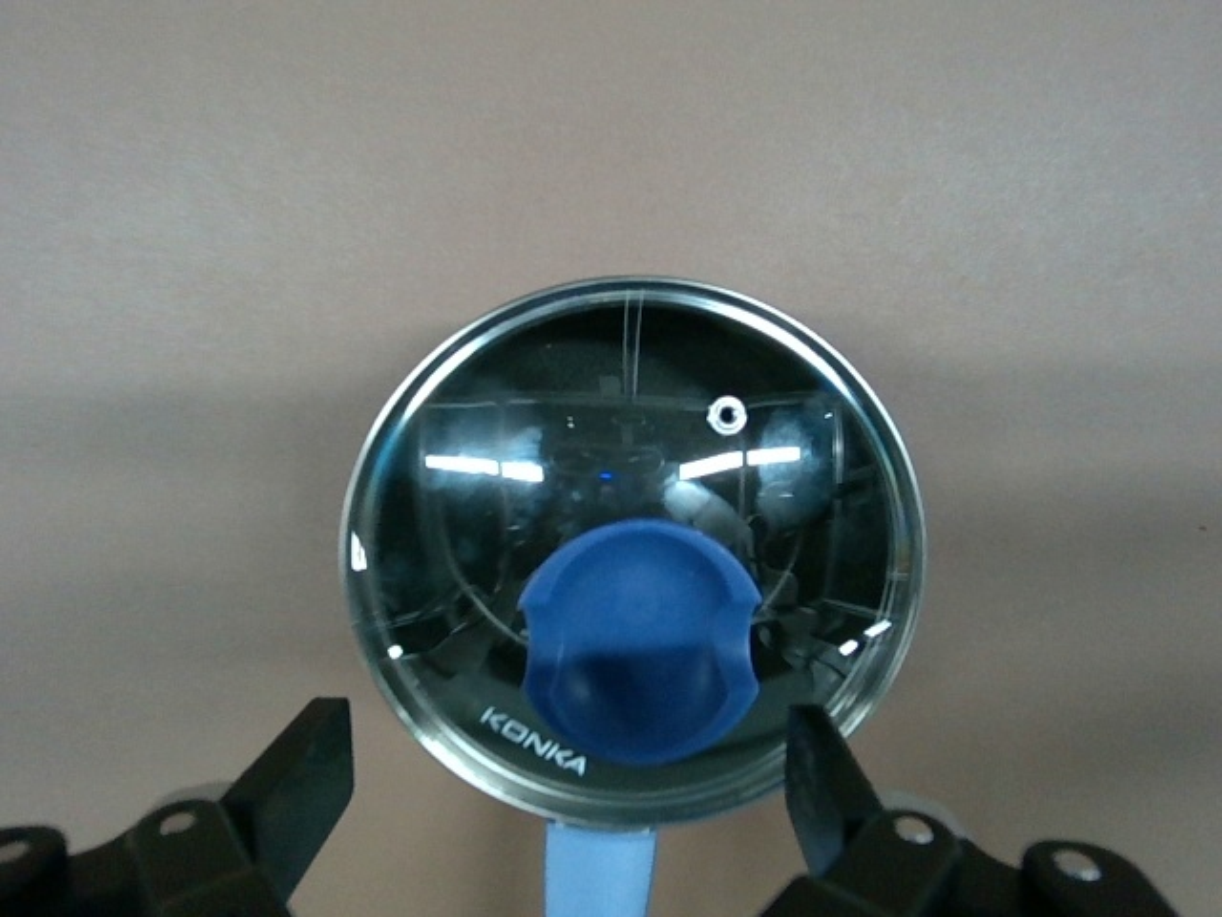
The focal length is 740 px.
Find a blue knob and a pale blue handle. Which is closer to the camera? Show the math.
Blue knob: pixel (640, 644), depth ≈ 17.9 cm
Pale blue handle: pixel (606, 877), depth ≈ 24.3 cm
Depths: 17.9 < 24.3
Answer: blue knob
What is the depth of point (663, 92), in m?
0.27
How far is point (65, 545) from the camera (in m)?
0.30
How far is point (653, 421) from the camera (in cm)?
23.9
